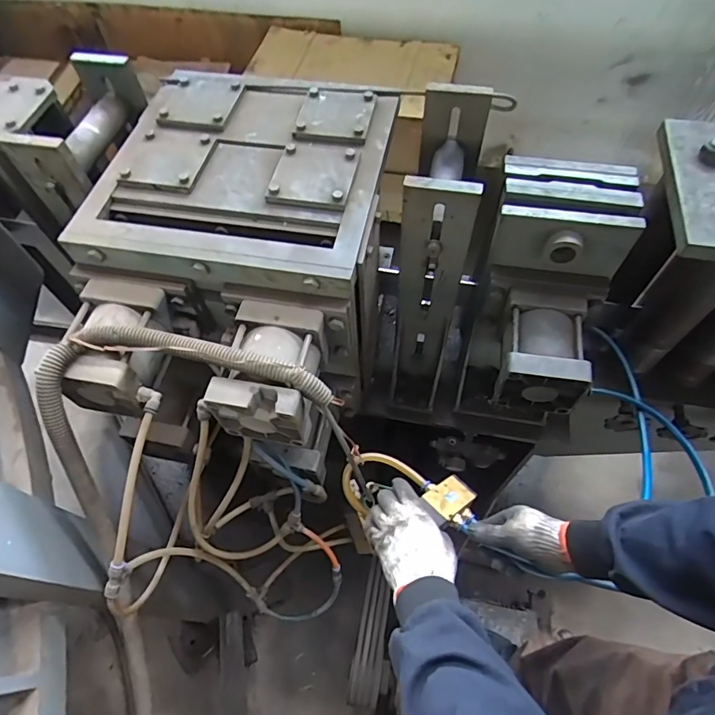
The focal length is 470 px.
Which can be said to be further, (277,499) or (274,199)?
(277,499)

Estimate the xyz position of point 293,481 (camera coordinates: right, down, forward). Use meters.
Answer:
(-0.113, 0.221, 0.836)

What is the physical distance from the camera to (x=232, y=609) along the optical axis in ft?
4.627

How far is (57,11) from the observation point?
62.13 inches

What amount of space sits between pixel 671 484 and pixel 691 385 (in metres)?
0.758

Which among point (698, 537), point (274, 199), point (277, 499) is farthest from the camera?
point (277, 499)

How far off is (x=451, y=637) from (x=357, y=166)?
0.681 metres

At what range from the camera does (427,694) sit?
1.200 feet

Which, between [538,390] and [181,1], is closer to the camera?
[538,390]

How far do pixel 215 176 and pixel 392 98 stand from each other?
33.3 cm

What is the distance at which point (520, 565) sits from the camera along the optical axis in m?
0.619

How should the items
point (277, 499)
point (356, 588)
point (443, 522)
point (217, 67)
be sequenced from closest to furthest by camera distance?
point (443, 522) → point (277, 499) → point (356, 588) → point (217, 67)

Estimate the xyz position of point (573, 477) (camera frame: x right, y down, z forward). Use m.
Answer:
(0.693, 0.386, 1.504)

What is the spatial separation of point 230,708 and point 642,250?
159.5 cm

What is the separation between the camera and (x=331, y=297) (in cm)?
72.8

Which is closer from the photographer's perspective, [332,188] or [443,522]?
[443,522]

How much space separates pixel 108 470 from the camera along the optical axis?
5.181 ft

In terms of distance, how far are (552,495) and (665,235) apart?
39.11 inches

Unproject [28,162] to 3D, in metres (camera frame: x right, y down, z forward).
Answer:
(-0.544, -0.323, 0.774)

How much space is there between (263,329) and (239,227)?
181 mm

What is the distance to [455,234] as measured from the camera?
744 millimetres

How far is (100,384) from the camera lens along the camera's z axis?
2.184ft

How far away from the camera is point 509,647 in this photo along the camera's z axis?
41.08 inches
